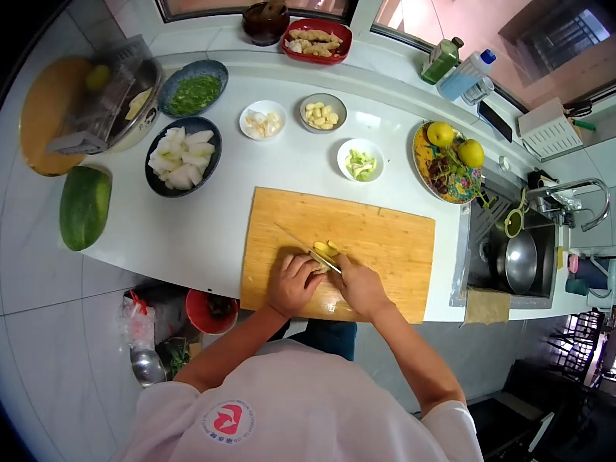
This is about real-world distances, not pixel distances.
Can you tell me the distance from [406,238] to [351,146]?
0.869ft

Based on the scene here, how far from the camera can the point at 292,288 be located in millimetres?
436

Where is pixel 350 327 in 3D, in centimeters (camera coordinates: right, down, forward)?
(14.4, 33.6, 77.0)

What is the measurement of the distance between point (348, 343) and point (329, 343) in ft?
0.286

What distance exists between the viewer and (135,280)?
3.157 ft

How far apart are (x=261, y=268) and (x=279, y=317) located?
0.373 ft

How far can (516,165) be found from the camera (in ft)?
2.065

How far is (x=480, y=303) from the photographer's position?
0.582 metres

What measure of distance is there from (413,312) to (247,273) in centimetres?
40.9

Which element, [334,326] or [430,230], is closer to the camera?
[430,230]

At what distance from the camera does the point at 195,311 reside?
113.0cm

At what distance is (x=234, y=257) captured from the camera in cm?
51.4

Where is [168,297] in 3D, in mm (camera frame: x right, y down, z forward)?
(-694, 315, 987)

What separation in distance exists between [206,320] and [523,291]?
1.667 meters

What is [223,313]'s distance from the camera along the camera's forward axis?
1316 mm

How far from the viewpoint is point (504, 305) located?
0.588m

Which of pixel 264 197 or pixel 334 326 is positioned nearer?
pixel 264 197

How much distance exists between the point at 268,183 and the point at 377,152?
10.86 inches

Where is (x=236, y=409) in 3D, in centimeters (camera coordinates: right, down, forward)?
(-7.2, 16.8, 17.0)

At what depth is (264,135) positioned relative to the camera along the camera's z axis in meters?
0.542
